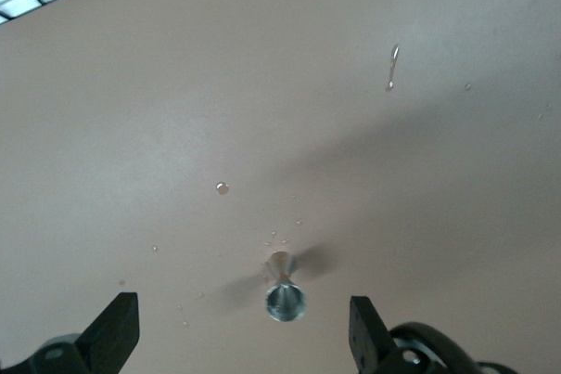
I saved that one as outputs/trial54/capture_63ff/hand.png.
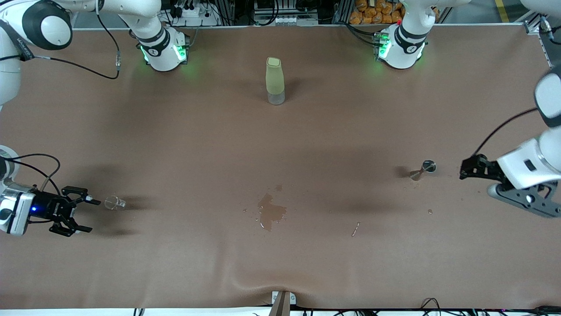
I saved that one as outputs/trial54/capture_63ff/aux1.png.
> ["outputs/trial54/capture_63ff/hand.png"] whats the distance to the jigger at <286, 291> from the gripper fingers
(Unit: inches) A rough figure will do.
11
